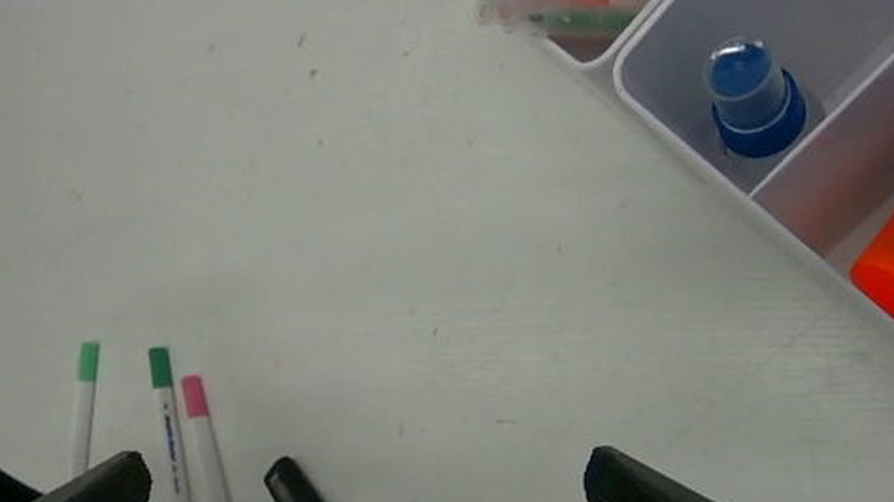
1. To centre the blue-capped bottle at x=764, y=112 in a zoomed-in view, which direction should the view window pan, left or right?
right
2. Suppose a half-photo thumbnail must exclude the blue-capped bottle at x=764, y=112. Which half, right or left, should it show?
left
